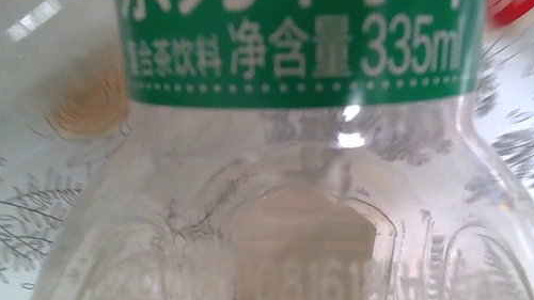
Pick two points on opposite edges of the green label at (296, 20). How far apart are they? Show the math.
Physical size ≈ 12.5 cm
Opposite edges: (121, 20), (483, 20)
Apparent size = 483 − 121 = 362 px
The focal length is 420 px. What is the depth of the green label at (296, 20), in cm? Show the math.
Depth = focal length × physical size ÷ apparent size = 420 × 12.5 ÷ 362 = 14.5 cm
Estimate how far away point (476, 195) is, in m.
0.148
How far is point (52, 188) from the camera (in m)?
0.158
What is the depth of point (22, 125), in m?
0.154
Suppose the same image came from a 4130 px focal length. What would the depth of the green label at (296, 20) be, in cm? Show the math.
Depth = focal length × physical size ÷ apparent size = 4130 × 12.5 ÷ 362 = 142.6 cm
